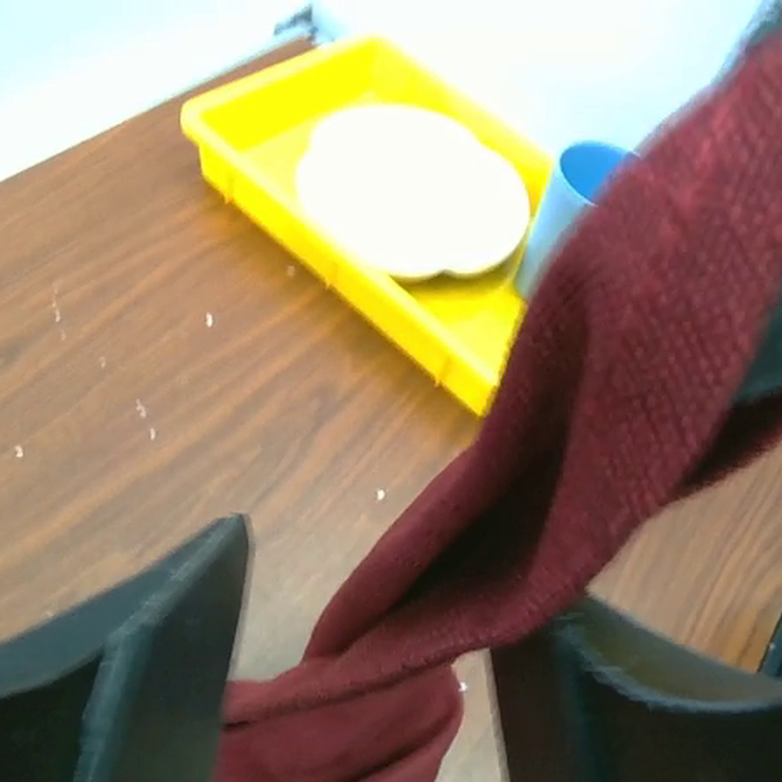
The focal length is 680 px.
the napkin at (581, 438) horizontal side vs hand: right
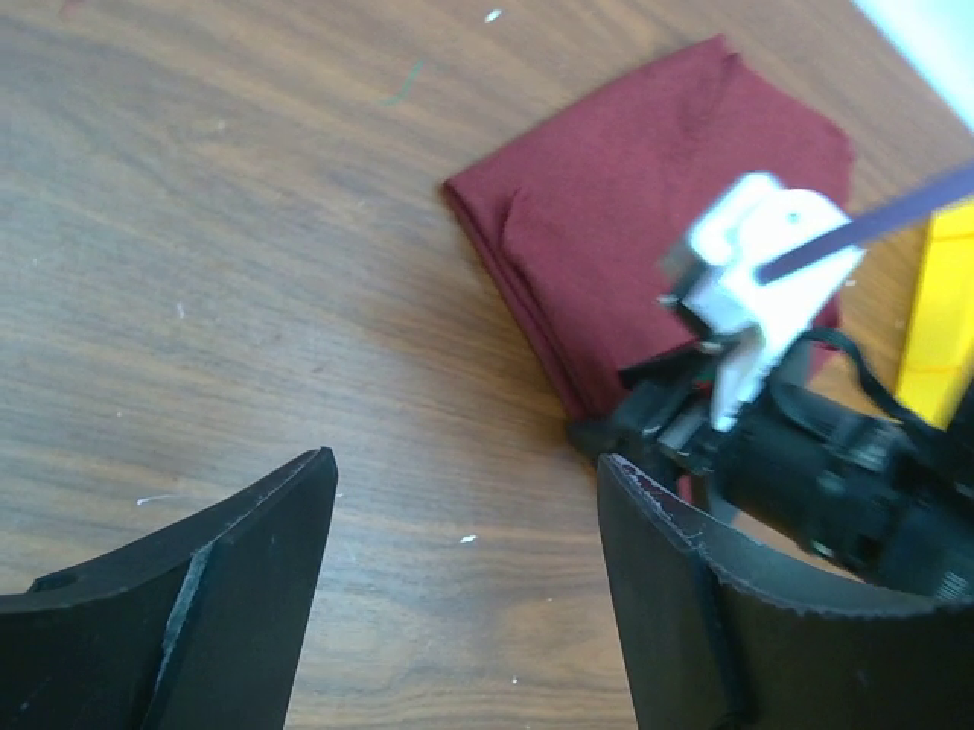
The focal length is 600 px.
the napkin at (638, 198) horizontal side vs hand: right
